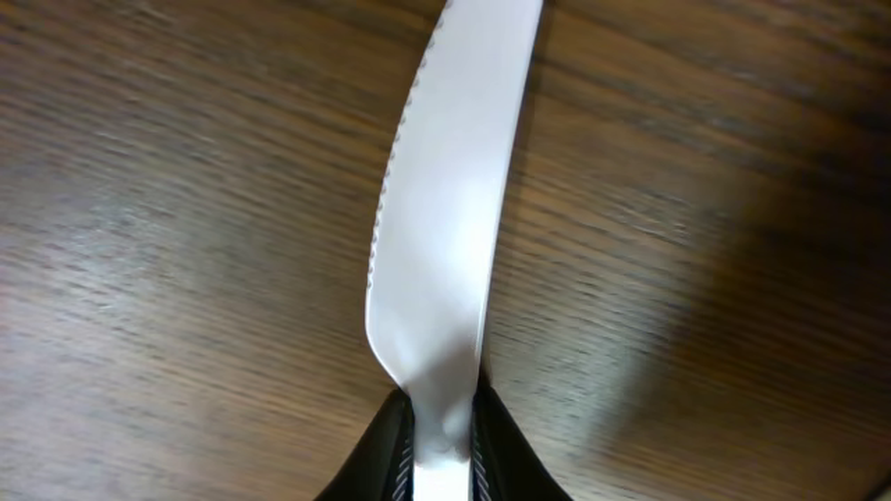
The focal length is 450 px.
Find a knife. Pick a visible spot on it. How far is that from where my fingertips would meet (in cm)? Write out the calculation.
Where the fingertips would meet: pixel (443, 411), depth: about 9.5 cm
Knife: pixel (435, 235), depth: about 8.1 cm
Ahead = object depth - fingertip depth = 8.1 - 9.5 = -1.4 cm
Right of the fingertips: about -0.1 cm
Down from the fingertips: about -3.6 cm
Distance = sqrt(ahead^2 + right^2 + down^2) = sqrt((-1.4)^2 + (-0.1)^2 + (-3.6)^2) = 3.9 cm
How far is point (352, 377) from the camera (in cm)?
9.5
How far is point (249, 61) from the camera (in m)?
0.072
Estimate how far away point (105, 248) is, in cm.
8.5
